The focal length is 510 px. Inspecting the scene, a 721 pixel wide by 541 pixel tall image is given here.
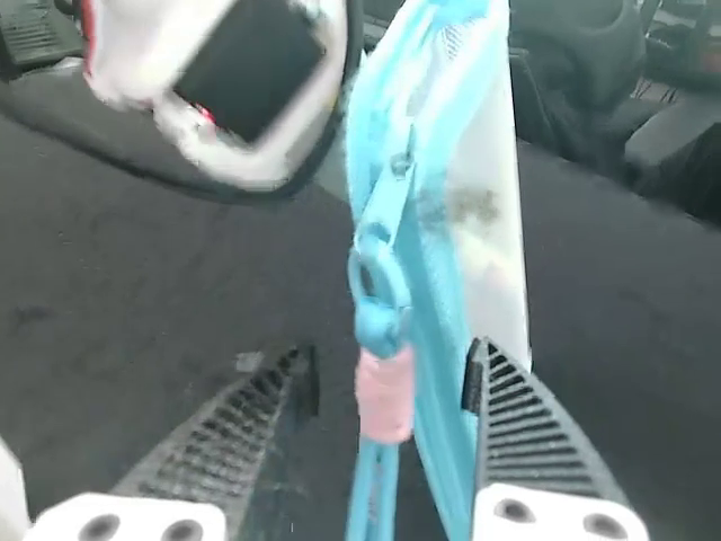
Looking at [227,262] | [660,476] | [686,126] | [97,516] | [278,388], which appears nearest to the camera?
[97,516]

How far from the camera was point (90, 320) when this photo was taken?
0.32m

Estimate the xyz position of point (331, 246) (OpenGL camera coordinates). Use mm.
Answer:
(-17, 15, -365)

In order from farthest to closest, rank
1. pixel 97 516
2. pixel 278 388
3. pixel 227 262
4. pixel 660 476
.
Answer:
1. pixel 227 262
2. pixel 660 476
3. pixel 278 388
4. pixel 97 516

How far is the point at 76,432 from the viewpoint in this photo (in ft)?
0.87

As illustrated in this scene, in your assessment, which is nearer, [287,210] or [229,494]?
[229,494]

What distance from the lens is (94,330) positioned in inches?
12.18

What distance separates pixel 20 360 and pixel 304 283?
17.0 centimetres

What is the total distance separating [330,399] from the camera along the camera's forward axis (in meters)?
0.28

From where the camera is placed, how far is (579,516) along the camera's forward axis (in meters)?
0.07

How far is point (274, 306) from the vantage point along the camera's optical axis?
0.33 m

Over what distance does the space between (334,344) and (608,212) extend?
0.24 meters

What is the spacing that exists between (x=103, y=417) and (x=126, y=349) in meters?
0.04

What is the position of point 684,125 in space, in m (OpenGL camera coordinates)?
(0.443, 0.190, -0.688)

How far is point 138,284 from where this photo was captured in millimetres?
337

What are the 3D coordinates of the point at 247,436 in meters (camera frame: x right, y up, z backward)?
(-0.020, -0.032, -0.095)

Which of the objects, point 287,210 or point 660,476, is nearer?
point 660,476

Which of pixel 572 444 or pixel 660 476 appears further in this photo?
pixel 660 476

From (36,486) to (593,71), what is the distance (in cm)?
69.4

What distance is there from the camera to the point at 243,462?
0.290 ft

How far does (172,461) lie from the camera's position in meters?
0.09

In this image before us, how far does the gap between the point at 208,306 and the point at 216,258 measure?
0.04m
